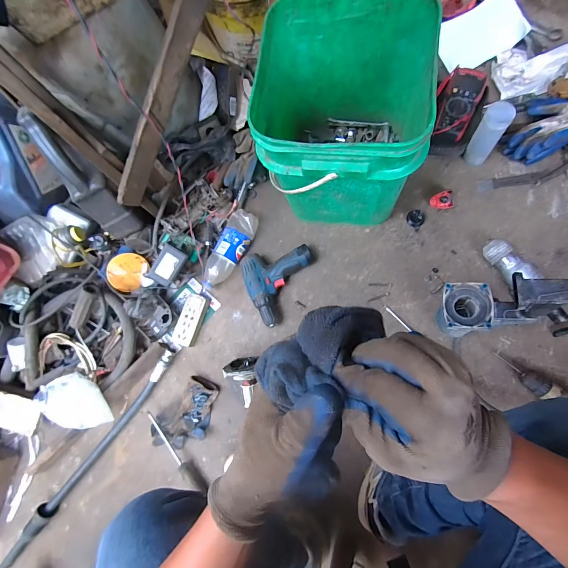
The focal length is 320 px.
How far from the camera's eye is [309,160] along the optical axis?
56.3 cm

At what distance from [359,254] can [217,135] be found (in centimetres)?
47.4

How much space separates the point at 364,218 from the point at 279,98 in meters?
0.318

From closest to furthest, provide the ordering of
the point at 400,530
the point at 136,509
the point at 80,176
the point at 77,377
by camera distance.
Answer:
the point at 136,509, the point at 400,530, the point at 80,176, the point at 77,377

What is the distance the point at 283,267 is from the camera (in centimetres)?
78.1

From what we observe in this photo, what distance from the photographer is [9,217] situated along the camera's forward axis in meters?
0.802

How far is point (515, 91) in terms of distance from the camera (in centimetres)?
80.4

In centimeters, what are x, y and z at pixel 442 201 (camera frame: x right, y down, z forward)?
(39.0, -20.1, 77.4)

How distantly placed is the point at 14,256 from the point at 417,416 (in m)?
0.926

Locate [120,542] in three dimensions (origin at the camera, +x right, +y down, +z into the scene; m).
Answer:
(-0.165, 0.262, 0.326)

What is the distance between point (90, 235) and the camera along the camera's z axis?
82.2 cm

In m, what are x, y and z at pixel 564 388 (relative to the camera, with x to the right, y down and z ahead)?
(0.583, 0.217, 0.632)

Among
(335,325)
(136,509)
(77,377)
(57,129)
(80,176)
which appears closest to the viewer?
(335,325)

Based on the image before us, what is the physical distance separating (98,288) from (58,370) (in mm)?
240

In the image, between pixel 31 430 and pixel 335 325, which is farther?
pixel 31 430

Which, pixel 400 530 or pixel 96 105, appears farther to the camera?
pixel 96 105

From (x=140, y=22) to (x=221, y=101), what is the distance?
250 mm

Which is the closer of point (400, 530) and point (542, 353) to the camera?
point (400, 530)

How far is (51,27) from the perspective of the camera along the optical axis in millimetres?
595

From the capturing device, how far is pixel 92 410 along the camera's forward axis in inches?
30.53

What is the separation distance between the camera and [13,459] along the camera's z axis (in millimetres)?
846

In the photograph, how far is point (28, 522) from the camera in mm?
778

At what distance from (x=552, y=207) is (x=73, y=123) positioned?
3.362 feet
